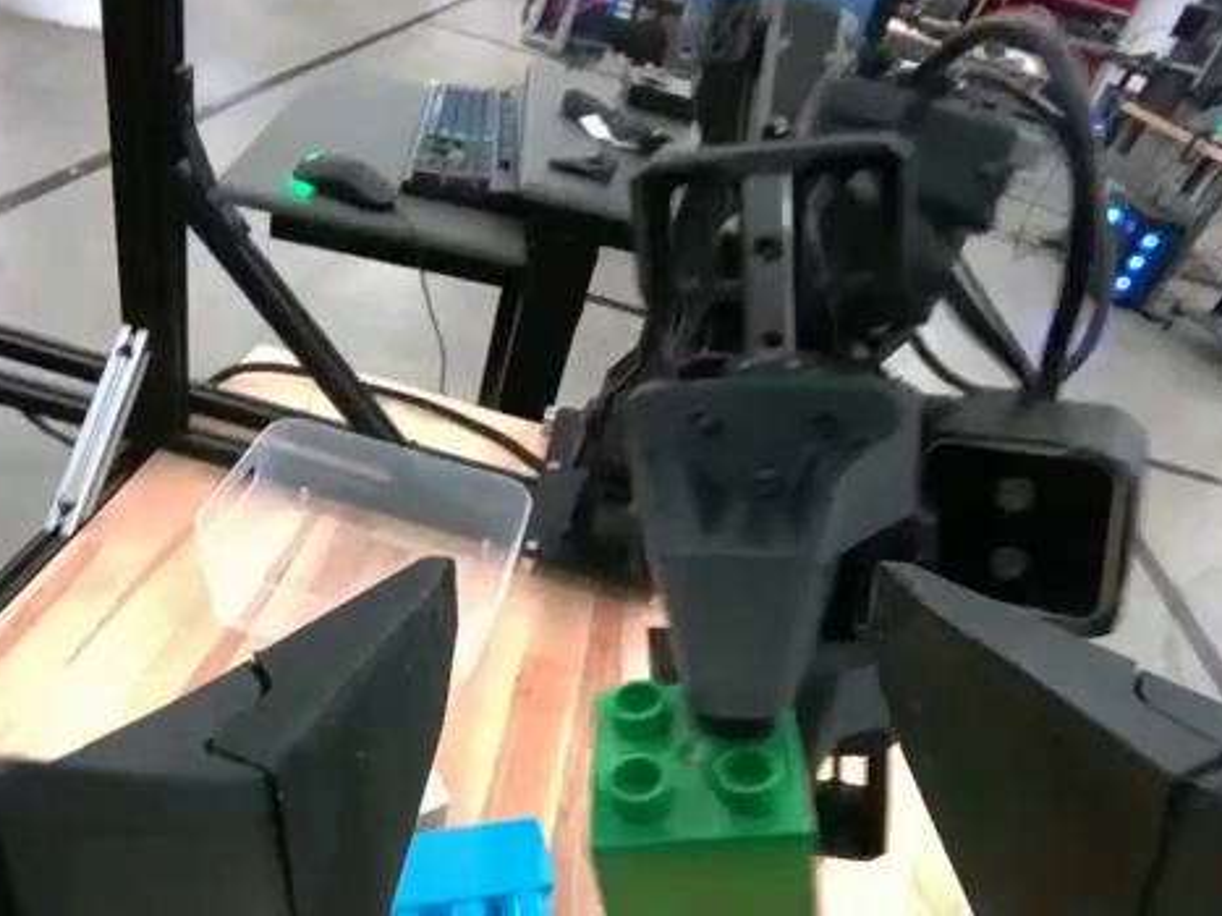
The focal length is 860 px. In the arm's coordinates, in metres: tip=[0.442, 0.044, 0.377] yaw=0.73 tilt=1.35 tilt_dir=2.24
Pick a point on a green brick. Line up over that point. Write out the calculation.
Green brick: pixel (705, 833)
Going straight down, the gripper lands at: (598, 764)
Gap right in the image: about 0.015 m
Gap up in the image: about -0.011 m
Image right, in the arm's axes = (cos(yaw), sin(yaw)) = (cos(0.73), sin(0.73)) = (0.745, 0.667)
Image up, in the arm's axes = (-sin(yaw), cos(yaw)) = (-0.667, 0.745)
Move = gap right * image right + gap up * image up = 0.015 * (0.745, 0.667) + (-0.011) * (-0.667, 0.745) = (0.019, 0.002) m
Goal = tip + move = (0.442, 0.044) + (0.019, 0.002) = (0.461, 0.046) m
Length of the move = sqrt(0.019^2 + 0.002^2) = 0.019 m
Lined up before moving (within 0.02 m)? 0.019 < 0.02, so yes
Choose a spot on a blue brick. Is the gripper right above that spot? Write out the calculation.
Blue brick: pixel (477, 867)
Going straight down, the gripper lands at: (598, 764)
Gap right in the image: about 0.021 m, ignoring height (the point only appears left of the landing spot because of the viewpoint)
Gap up in the image: about 0.165 m, ignoring height (the point only appears below the landing spot because of the viewpoint)
Image right, in the arm's axes = (cos(yaw), sin(yaw)) = (cos(0.73), sin(0.73)) = (0.745, 0.667)
Image up, in the arm's axes = (-sin(yaw), cos(yaw)) = (-0.667, 0.745)
Move = gap right * image right + gap up * image up = 0.021 * (0.745, 0.667) + 0.165 * (-0.667, 0.745) = (-0.094, 0.137) m
Goal = tip + move = (0.442, 0.044) + (-0.094, 0.137) = (0.348, 0.181) m
Length of the move = sqrt((-0.094)^2 + 0.137^2) = 0.166 m
Lined up (within 0.02 m)? 0.166 >= 0.02, so no
